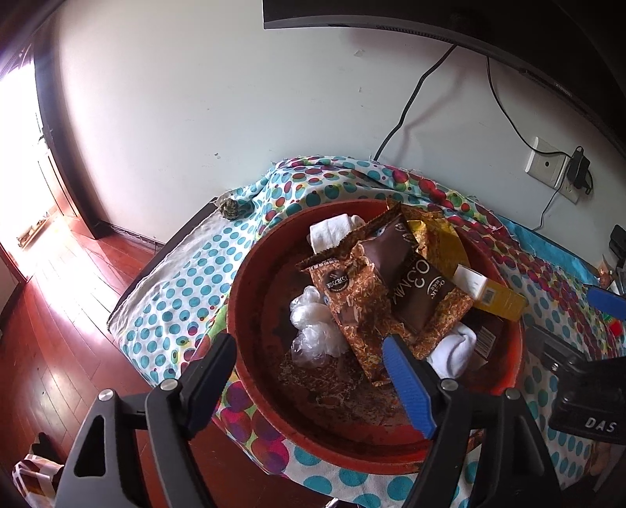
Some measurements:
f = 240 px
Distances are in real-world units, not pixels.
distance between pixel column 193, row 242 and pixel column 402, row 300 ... 51.7 cm
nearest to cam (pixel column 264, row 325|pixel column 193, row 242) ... pixel column 264, row 325
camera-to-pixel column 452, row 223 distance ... 35.1 cm
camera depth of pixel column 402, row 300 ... 19.2 cm
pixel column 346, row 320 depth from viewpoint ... 19.1 cm
